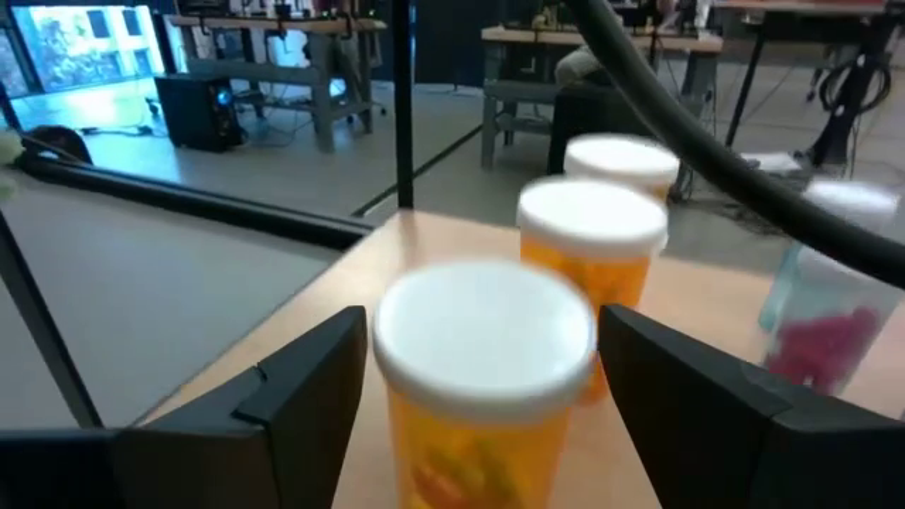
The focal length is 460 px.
[request] How far are the gripper fingertips from the white cap located at 485,337?
[reply] 2cm.
